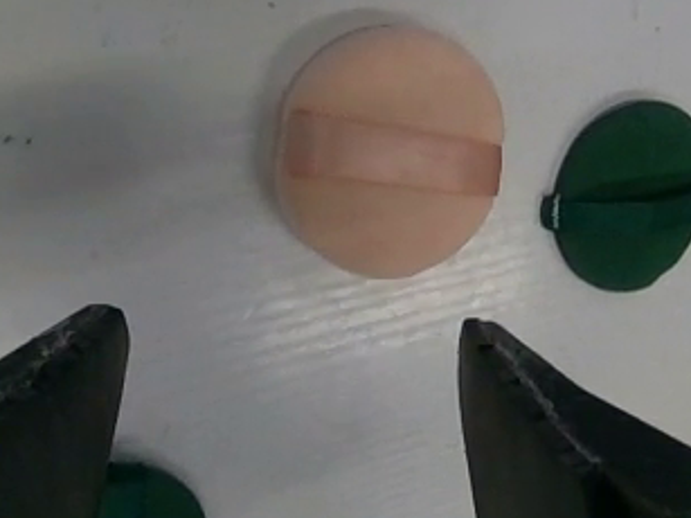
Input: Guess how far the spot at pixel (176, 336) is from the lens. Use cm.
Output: 20.2 cm.
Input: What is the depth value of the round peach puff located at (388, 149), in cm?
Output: 20.0 cm.
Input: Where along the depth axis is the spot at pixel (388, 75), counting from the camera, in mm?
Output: 200 mm.
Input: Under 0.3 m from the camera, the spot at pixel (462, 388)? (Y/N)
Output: Y.
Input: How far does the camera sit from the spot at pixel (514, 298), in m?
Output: 0.241 m.
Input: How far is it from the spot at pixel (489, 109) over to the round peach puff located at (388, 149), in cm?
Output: 3.0 cm.
